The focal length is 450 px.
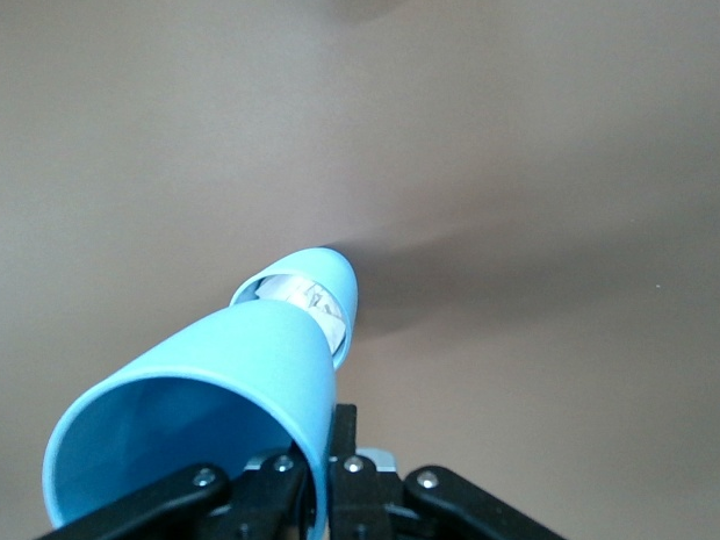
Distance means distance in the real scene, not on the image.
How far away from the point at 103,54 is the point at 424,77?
0.813 feet

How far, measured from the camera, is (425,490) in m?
0.105

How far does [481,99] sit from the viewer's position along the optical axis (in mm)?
319

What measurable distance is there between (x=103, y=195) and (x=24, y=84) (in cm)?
10.4

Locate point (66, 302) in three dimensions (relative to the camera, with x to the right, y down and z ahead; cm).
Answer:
(-27.1, 3.0, 41.3)

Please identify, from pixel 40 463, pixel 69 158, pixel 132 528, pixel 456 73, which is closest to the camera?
pixel 132 528

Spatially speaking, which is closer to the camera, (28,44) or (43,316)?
(28,44)

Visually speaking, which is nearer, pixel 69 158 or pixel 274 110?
pixel 274 110

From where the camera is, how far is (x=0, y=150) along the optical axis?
38.0 centimetres

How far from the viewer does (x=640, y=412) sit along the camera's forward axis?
369 mm

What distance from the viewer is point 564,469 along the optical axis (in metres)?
0.394

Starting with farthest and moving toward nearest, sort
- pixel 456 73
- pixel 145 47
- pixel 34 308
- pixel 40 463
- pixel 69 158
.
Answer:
pixel 40 463 > pixel 34 308 > pixel 69 158 > pixel 145 47 > pixel 456 73

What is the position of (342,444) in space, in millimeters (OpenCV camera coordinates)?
(-5, 51, 130)

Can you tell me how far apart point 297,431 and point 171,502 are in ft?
0.106

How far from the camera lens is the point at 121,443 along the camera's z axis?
0.466 feet

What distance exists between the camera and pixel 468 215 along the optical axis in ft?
1.128

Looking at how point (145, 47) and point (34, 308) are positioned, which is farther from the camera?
point (34, 308)

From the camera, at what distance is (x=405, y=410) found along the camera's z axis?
399 millimetres

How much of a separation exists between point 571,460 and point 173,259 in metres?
0.389

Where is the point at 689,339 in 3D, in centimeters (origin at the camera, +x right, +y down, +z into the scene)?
(25.7, 5.4, 34.7)

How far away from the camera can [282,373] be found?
12.8 cm

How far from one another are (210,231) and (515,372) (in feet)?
0.919

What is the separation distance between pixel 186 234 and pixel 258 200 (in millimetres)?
72
